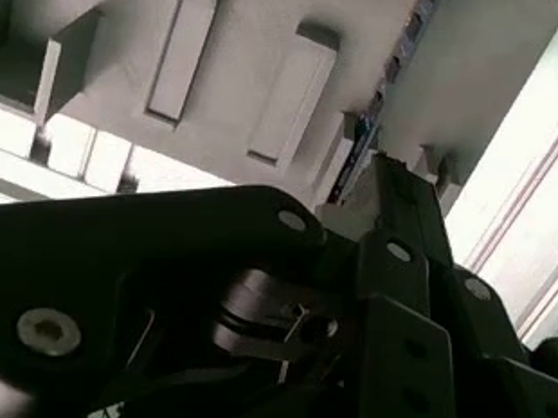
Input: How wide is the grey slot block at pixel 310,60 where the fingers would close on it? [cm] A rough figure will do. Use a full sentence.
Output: To grasp the grey slot block at pixel 310,60, the gripper must open about 2 centimeters.
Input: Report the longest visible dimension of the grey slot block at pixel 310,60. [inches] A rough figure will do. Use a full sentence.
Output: The longest side of the grey slot block at pixel 310,60 is approximately 2 inches.
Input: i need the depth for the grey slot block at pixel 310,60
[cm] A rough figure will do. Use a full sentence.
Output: In this image, the depth of the grey slot block at pixel 310,60 is roughly 27 centimeters.
